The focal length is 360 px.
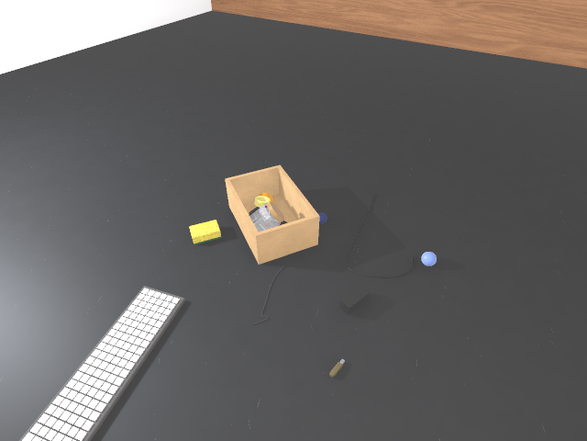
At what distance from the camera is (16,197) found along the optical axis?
131.9cm

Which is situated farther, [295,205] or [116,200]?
[116,200]

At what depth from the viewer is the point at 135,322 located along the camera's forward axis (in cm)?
91.2

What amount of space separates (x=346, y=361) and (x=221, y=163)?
95.0cm

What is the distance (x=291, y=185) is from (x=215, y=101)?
3.343 ft

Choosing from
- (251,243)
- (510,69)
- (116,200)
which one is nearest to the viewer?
(251,243)

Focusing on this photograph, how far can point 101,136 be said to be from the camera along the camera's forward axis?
166.0 centimetres

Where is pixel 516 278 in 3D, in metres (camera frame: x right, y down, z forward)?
(0.643, 0.168, 1.034)

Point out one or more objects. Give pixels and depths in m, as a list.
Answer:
- keyboard (106, 370): 0.818 m
- sponge (204, 231): 1.132 m
- jar (267, 217): 1.096 m

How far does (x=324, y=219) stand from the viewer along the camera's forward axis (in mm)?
1189

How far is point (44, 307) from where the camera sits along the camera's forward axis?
0.965 meters

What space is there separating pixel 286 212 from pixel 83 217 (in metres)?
0.702

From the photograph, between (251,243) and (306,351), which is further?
(251,243)

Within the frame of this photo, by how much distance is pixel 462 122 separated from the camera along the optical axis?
175.4cm

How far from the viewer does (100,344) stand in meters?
0.867

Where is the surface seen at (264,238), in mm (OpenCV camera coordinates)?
(-82, 51, 1017)

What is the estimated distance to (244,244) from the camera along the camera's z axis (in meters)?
1.138

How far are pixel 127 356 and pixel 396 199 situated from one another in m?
0.976
